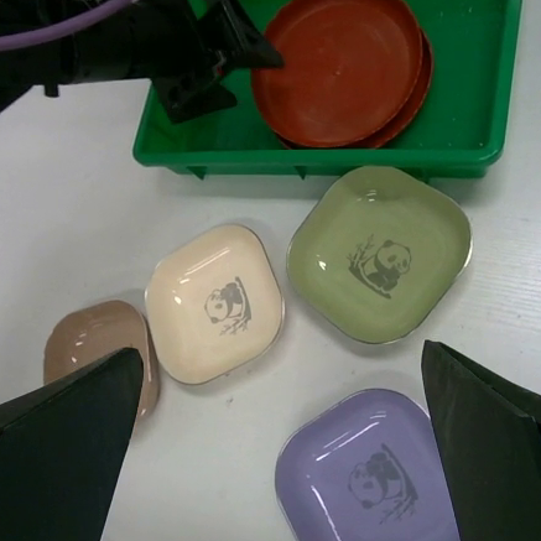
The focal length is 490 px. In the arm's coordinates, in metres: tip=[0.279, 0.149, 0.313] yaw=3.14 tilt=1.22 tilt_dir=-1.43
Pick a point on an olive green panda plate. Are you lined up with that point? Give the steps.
Olive green panda plate: pixel (383, 245)
Going straight down, the gripper lands at: (427, 414)
Gap right in the picture ≈ -0.025 m
Gap up in the picture ≈ 0.151 m
Picture right, in the arm's axes = (cos(yaw), sin(yaw)) = (cos(3.14), sin(3.14)) = (-1.000, 0.002)
Picture up, in the arm's axes = (-sin(yaw), cos(yaw)) = (-0.002, -1.000)
Move = gap right × picture right + gap up × picture up = -0.025 × (-1.000, 0.002) + 0.151 × (-0.002, -1.000) = (0.025, -0.151) m
Goal = tip + move = (0.279, 0.149) + (0.025, -0.151) = (0.304, -0.002) m
Distance to move = √(0.025² + (-0.151)²) = 0.153 m
Lined up (within 0.02 m)? 0.153 ≥ 0.02, so no
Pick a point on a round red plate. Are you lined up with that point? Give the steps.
Round red plate: pixel (349, 46)
Going straight down, the gripper lands at: (427, 414)
Gap right in the picture ≈ -0.037 m
Gap up in the picture ≈ 0.359 m
Picture right, in the arm's axes = (cos(yaw), sin(yaw)) = (cos(3.14), sin(3.14)) = (-1.000, 0.002)
Picture up, in the arm's axes = (-sin(yaw), cos(yaw)) = (-0.002, -1.000)
Move = gap right × picture right + gap up × picture up = -0.037 × (-1.000, 0.002) + 0.359 × (-0.002, -1.000) = (0.036, -0.359) m
Goal = tip + move = (0.279, 0.149) + (0.036, -0.359) = (0.315, -0.210) m
Distance to move = √(0.036² + (-0.359)²) = 0.361 m
Lined up (within 0.02 m)? 0.361 ≥ 0.02, so no
